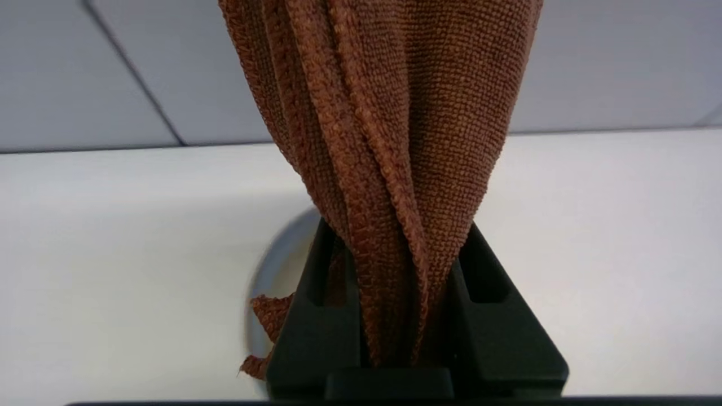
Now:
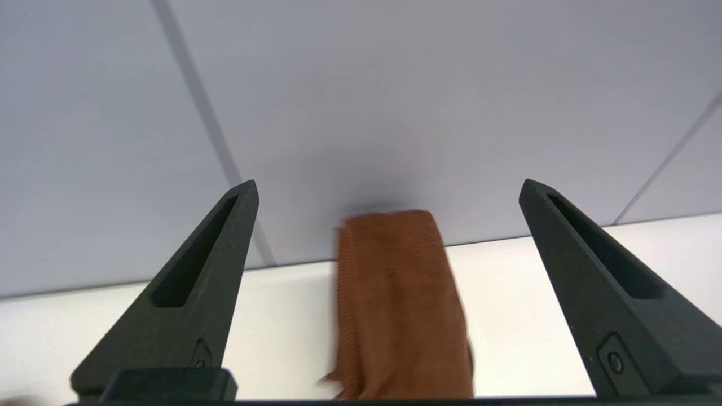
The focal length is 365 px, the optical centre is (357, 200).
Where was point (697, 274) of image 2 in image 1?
out of view
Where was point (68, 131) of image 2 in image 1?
out of view
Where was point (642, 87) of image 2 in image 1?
out of view
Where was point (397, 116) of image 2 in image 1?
out of view
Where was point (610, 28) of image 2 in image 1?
out of view
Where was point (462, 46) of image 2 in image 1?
out of view
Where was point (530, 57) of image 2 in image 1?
out of view
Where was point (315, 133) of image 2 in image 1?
out of view
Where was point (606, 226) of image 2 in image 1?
[671, 130]
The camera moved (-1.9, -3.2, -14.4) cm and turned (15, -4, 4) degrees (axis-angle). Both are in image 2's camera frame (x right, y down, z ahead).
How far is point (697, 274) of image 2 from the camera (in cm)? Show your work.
Match in image 1: out of view, so can't triangulate
Depth by eye ~ 39.6 cm
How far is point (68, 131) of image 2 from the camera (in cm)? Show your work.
Match in image 1: out of view, so can't triangulate
Depth by eye ~ 25.3 cm
